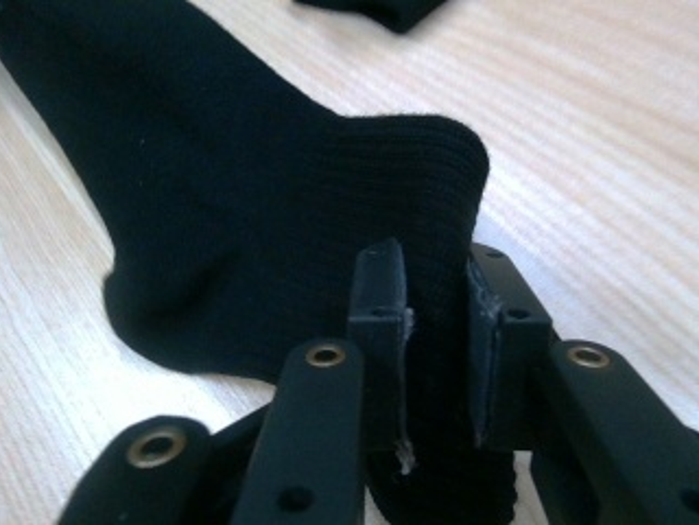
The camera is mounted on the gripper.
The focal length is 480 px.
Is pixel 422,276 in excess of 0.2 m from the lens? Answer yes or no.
no
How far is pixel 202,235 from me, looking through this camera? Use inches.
approx. 5.5 in
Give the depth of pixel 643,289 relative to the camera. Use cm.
approx. 13.1 cm
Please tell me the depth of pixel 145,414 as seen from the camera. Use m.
approx. 0.135 m
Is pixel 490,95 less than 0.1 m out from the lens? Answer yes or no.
no
